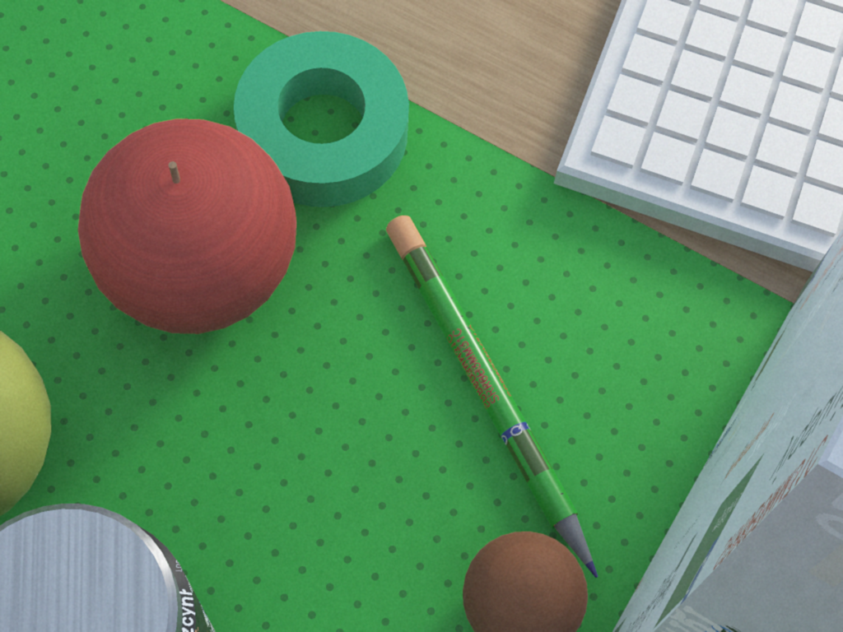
Comparing the pen at (489, 387) with the spot at (652, 614), the object at greater depth is the pen at (489, 387).
When the spot at (780, 469) and the ball at (524, 586) are compared by distance to the camera, the closer is the spot at (780, 469).
The spot at (530, 527) is at a depth of fifty centimetres.
The spot at (390, 140) has a depth from the camera of fifty-three centimetres.
